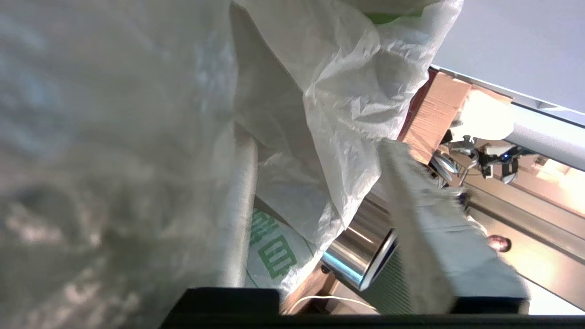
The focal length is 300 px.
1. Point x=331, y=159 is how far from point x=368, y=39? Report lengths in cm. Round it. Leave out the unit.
5
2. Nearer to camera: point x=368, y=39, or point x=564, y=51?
point x=368, y=39
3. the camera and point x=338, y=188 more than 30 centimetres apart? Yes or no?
No
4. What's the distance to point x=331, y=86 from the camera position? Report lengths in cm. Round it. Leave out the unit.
12
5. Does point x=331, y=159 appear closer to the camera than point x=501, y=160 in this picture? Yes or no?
Yes
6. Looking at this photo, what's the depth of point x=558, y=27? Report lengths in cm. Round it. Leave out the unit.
67
